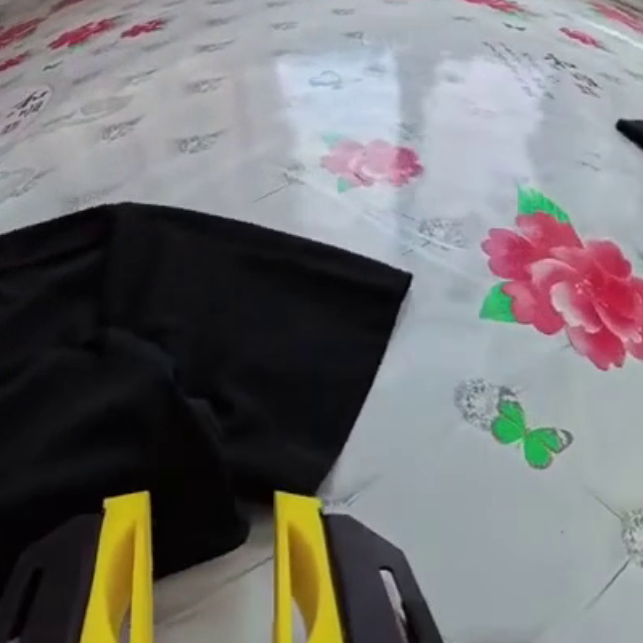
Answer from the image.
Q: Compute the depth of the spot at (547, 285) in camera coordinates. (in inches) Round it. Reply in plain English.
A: In camera coordinates, the spot at (547, 285) has a depth of 15 in.
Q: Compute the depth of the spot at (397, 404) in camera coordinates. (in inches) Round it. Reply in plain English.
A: In camera coordinates, the spot at (397, 404) has a depth of 12 in.
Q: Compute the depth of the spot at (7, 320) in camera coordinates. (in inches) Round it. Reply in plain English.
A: In camera coordinates, the spot at (7, 320) has a depth of 14 in.
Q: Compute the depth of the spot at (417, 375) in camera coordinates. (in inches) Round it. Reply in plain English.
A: In camera coordinates, the spot at (417, 375) has a depth of 13 in.
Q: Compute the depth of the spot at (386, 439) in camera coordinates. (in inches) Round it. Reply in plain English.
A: In camera coordinates, the spot at (386, 439) has a depth of 11 in.
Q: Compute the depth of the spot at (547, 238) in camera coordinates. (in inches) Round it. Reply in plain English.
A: In camera coordinates, the spot at (547, 238) has a depth of 17 in.
